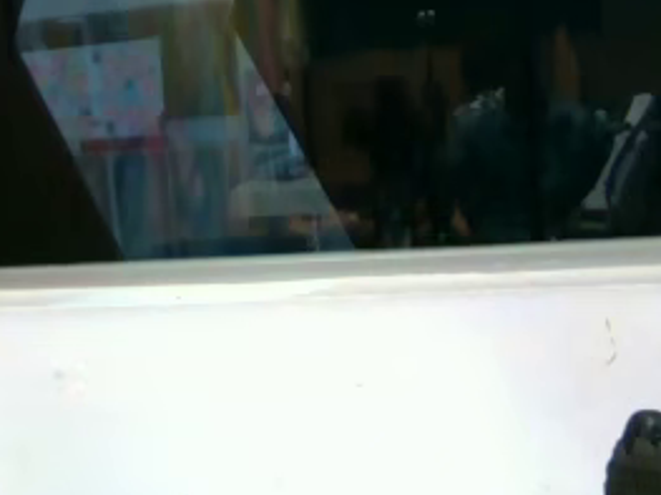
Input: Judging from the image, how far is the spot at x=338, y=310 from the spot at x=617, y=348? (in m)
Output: 0.216 meters
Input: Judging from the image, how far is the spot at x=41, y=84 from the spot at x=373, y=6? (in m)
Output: 0.302 meters
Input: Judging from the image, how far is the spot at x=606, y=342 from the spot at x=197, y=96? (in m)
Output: 0.386 meters
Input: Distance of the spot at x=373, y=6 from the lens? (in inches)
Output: 26.5 inches
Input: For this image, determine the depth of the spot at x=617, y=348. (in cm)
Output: 67.8 centimeters
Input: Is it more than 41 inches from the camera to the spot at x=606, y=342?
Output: no
